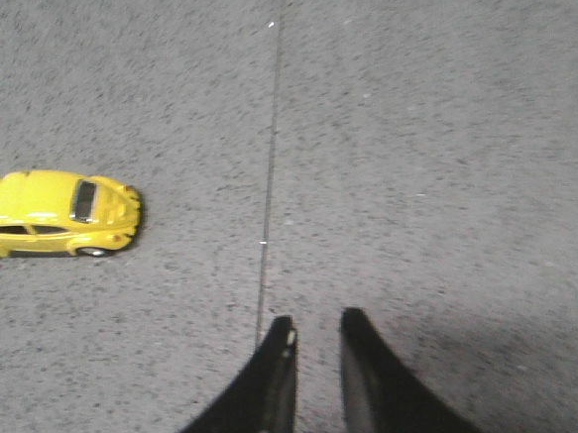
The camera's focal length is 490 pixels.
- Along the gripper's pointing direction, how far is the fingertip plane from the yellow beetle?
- Around 6.2 inches
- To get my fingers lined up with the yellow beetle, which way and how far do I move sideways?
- 5.8 inches left
